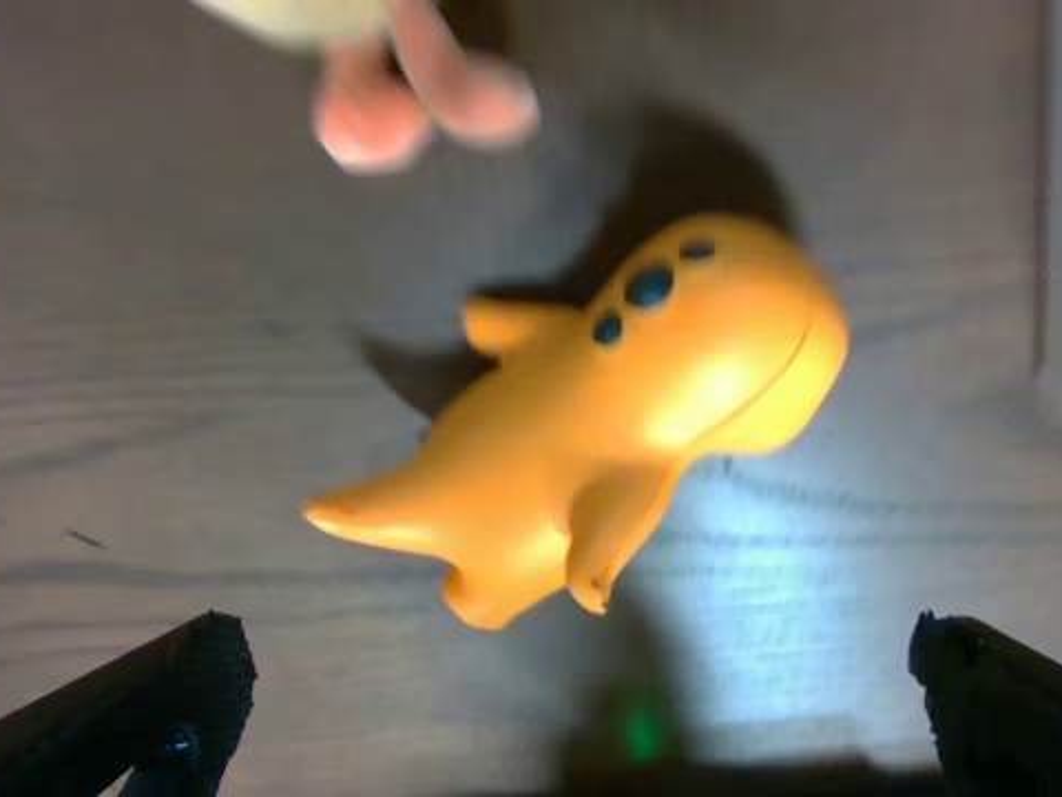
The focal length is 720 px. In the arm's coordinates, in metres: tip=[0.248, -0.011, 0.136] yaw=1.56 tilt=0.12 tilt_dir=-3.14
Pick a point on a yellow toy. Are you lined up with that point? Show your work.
Yellow toy: pixel (664, 377)
Where the gripper would land: (576, 410)
Error right in the image ≈ 0.022 m
Error up in the image ≈ 0.010 m
Image right, in the arm's axes = (cos(yaw), sin(yaw)) = (cos(1.56), sin(1.56)) = (0.011, 1.000)
Image up, in the arm's axes = (-sin(yaw), cos(yaw)) = (-1.000, 0.011)
Move = error right × image right + error up × image up = 0.022 × (0.011, 1.000) + 0.010 × (-1.000, 0.011) = (-0.010, 0.022) m
Target = tip + move = (0.248, -0.011) + (-0.010, 0.022) = (0.238, 0.011) m
Distance to move = √((-0.010)² + 0.022²) = 0.024 m
Lined up (within 0.02 m)? 0.024 ≥ 0.02, so no
